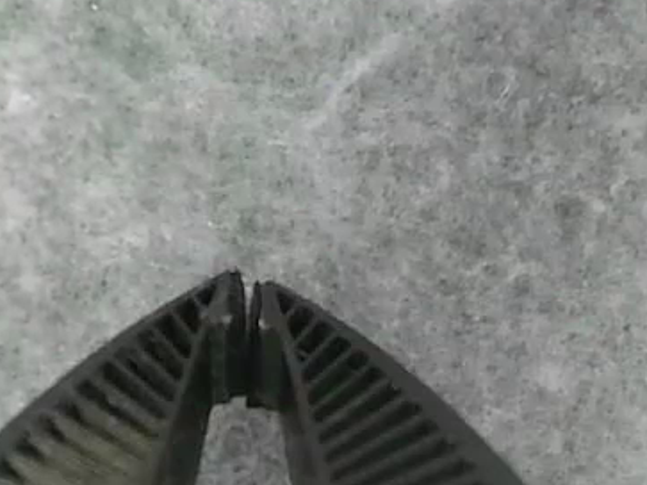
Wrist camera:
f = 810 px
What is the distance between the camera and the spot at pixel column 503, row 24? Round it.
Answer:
Roughly 15 centimeters
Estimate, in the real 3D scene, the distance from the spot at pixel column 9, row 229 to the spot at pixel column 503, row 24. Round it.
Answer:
Roughly 9 centimeters
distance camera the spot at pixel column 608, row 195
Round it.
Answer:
Roughly 15 centimeters
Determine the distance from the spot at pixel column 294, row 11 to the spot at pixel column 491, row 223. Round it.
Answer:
Roughly 5 centimeters
